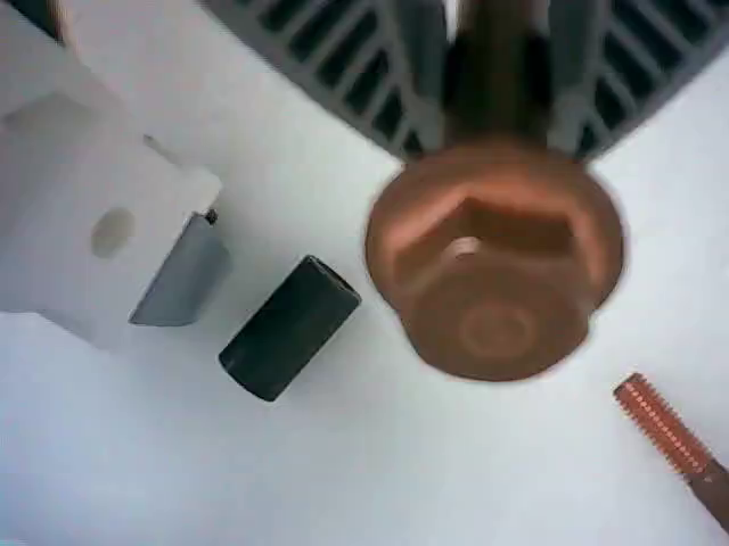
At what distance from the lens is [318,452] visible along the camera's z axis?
0.281 metres

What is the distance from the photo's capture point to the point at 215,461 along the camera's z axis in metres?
0.280

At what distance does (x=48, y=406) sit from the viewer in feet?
0.912

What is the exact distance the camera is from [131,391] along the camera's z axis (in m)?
0.280

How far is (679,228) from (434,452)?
0.183m

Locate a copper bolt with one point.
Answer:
(497, 266)

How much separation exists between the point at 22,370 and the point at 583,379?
305mm

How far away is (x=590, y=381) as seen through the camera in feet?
0.932

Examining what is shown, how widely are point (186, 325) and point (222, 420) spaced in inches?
2.17

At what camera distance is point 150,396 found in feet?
0.919

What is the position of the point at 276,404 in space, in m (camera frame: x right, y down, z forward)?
(-0.048, 0.072, 0.281)

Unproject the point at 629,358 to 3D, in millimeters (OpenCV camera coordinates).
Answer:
(146, 47, 284)

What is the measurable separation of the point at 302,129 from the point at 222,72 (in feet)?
0.172

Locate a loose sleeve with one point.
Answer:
(292, 328)

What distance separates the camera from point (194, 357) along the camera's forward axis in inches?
11.04

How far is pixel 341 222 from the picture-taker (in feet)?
0.922
